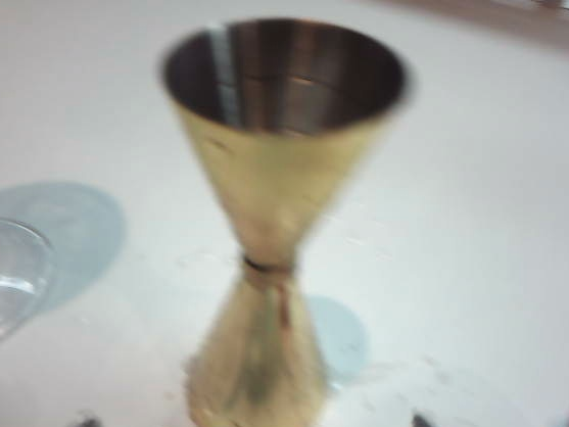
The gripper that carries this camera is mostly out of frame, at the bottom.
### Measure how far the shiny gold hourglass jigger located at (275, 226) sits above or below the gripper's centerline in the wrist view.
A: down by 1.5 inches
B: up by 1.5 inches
B: up by 1.5 inches

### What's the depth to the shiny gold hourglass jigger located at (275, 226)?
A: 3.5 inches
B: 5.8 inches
A: 3.5 inches

